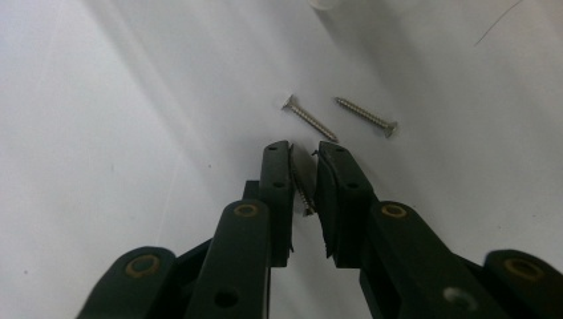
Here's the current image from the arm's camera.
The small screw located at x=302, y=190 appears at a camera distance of 10.9 centimeters.
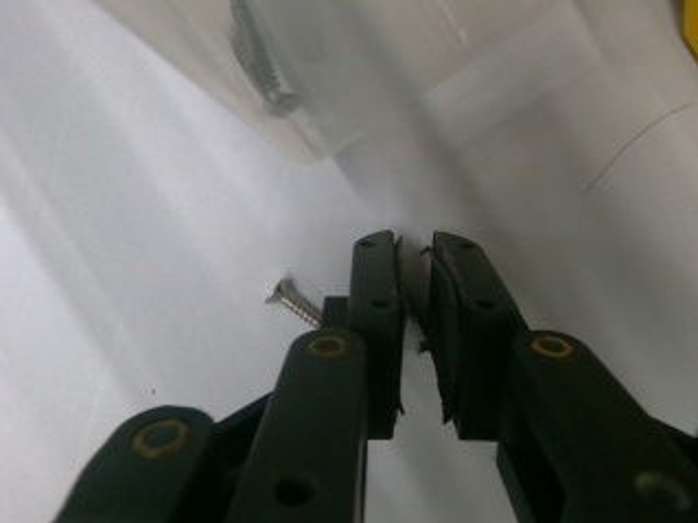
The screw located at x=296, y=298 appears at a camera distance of 11.0 centimeters.
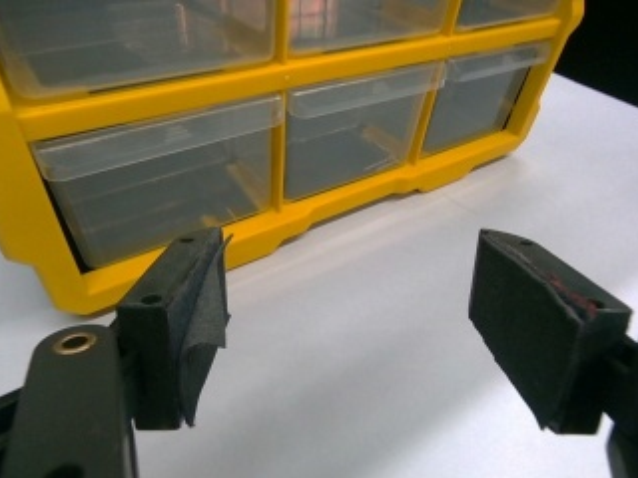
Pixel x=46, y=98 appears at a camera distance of 16.7 centimeters.
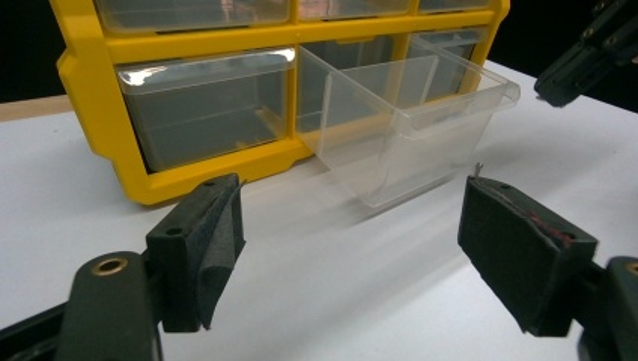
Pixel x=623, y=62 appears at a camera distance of 21.7 centimeters.
